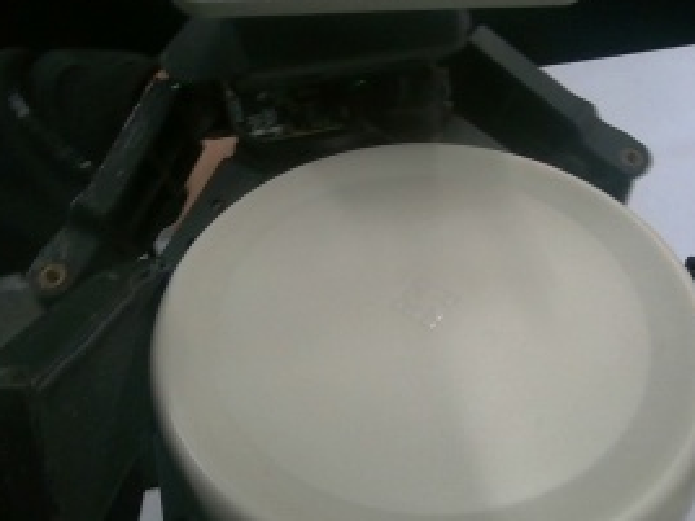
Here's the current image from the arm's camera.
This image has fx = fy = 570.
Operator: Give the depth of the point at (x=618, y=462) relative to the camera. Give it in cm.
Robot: 6.3cm.
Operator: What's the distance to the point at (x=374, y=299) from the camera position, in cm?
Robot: 8.0cm.
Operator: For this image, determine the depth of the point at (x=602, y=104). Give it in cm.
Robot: 43.8cm.
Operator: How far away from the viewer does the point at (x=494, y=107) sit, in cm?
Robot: 13.5cm.
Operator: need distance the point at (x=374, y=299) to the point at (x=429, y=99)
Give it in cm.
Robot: 6.3cm.
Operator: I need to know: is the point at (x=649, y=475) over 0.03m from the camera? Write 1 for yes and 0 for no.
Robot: 1
